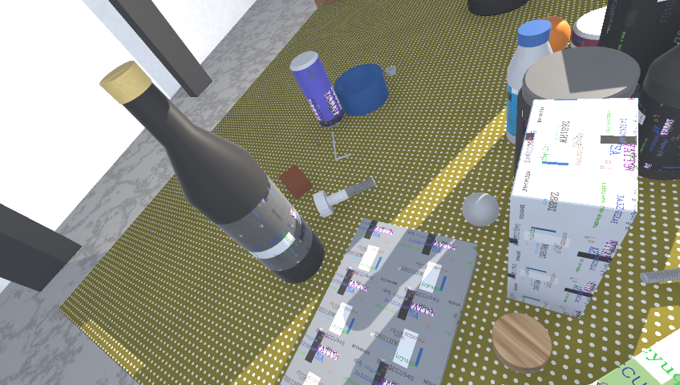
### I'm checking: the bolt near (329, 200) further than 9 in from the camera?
yes

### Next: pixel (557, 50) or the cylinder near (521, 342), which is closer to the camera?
the cylinder near (521, 342)

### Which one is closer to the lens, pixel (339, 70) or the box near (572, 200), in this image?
the box near (572, 200)

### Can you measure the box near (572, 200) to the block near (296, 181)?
15.0 in

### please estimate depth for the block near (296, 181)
19.9 in

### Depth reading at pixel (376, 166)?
19.9 in

